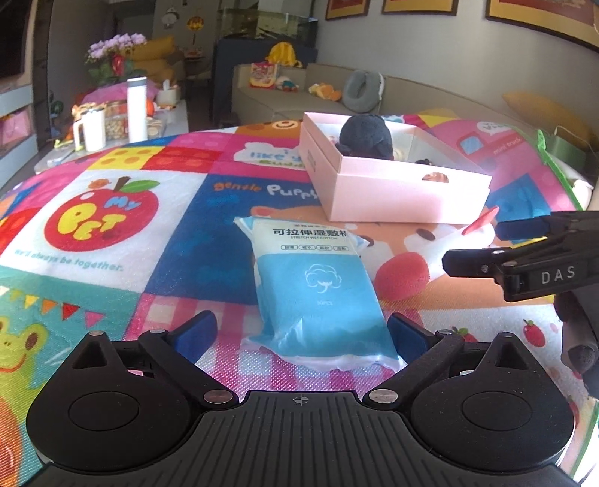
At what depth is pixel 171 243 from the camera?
20.5cm

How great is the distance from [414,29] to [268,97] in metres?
1.05

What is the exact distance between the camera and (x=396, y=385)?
65mm

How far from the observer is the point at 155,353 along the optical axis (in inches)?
3.00

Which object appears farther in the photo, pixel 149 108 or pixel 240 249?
pixel 149 108

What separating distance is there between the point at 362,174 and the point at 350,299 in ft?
0.47

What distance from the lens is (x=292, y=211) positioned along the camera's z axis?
27.0 cm

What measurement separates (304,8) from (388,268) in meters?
3.27

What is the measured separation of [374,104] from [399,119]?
3.368 ft

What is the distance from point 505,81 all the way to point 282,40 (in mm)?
2033

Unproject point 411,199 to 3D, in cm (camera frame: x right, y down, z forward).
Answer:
(11.1, -4.8, 26.2)

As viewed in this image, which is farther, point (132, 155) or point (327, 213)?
point (132, 155)

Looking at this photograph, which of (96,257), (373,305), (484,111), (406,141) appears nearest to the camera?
(373,305)

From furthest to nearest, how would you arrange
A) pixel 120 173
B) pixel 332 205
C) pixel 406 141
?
1. pixel 406 141
2. pixel 120 173
3. pixel 332 205

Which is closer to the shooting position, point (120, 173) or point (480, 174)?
point (480, 174)

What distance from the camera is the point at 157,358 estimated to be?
0.07 m

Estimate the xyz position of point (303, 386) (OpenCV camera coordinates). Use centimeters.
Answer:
(0.1, 6.9, 12.8)

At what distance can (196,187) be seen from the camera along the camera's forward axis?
0.930 ft

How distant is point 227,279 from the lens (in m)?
0.18

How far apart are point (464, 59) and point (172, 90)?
5.167 ft

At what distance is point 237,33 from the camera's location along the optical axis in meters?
2.06

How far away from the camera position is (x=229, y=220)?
0.24 metres

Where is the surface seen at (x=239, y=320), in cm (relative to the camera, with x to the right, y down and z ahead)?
(-3.5, 4.2, 15.7)
